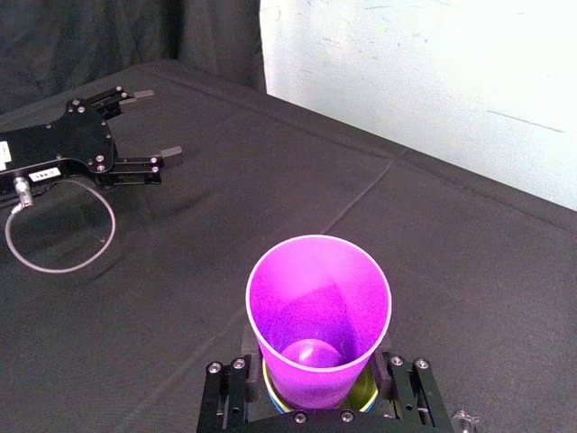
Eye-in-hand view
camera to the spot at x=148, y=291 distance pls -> Around 33.6 centimeters.
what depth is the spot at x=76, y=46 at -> Around 67.2 centimeters.
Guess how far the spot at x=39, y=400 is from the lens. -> Around 27.0 centimeters.
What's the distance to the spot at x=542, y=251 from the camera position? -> Around 34.8 centimeters.
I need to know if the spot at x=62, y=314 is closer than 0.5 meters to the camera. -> Yes.
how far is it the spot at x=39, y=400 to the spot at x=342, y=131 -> Around 45.2 centimeters.
